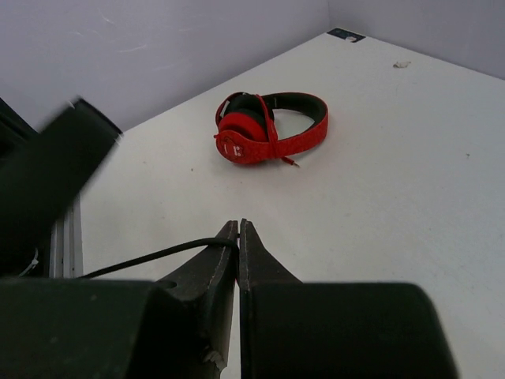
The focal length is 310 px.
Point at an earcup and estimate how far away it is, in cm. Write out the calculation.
Position in the image: (245, 121)
Edge pixels: (223, 117), (266, 129)
Size in pixels = √((266 - 223)² + (129 - 117)²) = 45 px
Real size ≈ 6.7 cm
Distance from the camera = focal length × real size / size in pixels = 310 × 6.7 / 45 = 46.2 cm
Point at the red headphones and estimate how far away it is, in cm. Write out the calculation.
Position in the image: (246, 138)
Edge pixels: (218, 128), (327, 128)
Size in pixels = 327 - 218 = 109 px
Real size ≈ 16.6 cm
Distance from the camera = focal length × real size / size in pixels = 310 × 16.6 / 109 = 47.2 cm
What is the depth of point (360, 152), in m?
0.46
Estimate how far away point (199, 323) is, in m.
0.05
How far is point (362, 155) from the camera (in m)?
0.45
